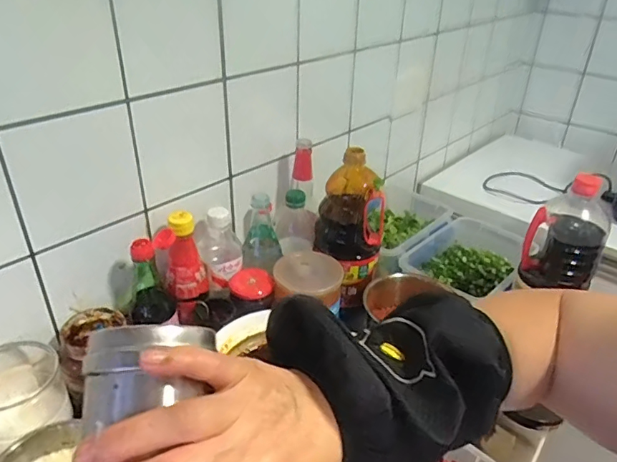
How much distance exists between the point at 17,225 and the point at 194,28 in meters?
0.318

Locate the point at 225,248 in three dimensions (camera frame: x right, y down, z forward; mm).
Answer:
(-135, 28, 794)

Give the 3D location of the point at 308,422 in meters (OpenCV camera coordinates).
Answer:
(0.000, 0.098, 0.252)

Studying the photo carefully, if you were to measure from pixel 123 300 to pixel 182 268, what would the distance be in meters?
0.096

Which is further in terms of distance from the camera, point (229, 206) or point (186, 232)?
point (229, 206)

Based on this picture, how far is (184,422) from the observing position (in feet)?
0.681

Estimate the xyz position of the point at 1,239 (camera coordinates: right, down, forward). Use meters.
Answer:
(-0.340, 0.010, 0.545)

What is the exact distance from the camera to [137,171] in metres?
0.650

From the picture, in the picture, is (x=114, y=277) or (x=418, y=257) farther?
(x=418, y=257)

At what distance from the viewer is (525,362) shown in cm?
32.3

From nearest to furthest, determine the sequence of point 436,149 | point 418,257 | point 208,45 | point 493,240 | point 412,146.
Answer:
point 208,45 < point 418,257 < point 493,240 < point 412,146 < point 436,149

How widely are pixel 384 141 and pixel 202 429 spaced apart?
1.064 m

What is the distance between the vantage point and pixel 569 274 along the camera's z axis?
0.751 meters

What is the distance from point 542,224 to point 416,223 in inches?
14.65

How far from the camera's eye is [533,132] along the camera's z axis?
2.180m

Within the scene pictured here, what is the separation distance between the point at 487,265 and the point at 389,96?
42.4cm

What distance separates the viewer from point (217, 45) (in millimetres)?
661

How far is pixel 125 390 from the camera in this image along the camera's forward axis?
0.230m

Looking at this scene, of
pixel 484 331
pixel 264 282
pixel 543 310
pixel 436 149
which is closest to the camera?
pixel 484 331

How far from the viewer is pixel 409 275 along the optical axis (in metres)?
0.856

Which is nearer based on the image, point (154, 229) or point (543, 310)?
point (543, 310)

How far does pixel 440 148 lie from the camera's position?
1496 mm

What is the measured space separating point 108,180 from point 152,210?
0.069m
